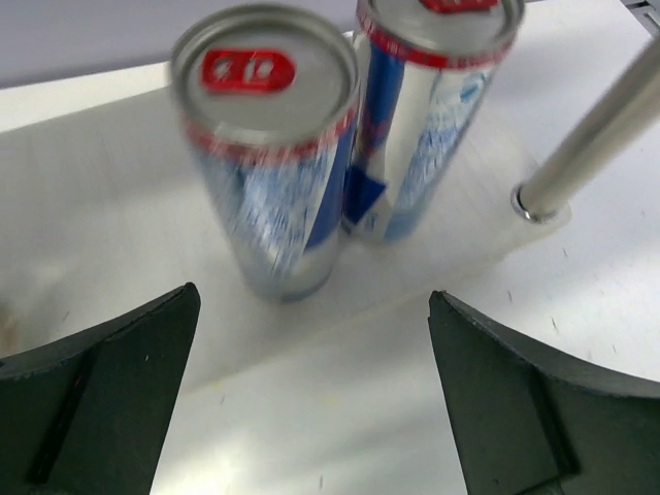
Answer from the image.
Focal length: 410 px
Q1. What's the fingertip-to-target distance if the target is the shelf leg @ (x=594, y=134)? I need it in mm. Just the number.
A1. 154

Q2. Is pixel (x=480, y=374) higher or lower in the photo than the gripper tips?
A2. lower

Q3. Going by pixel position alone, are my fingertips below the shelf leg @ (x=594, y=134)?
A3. yes

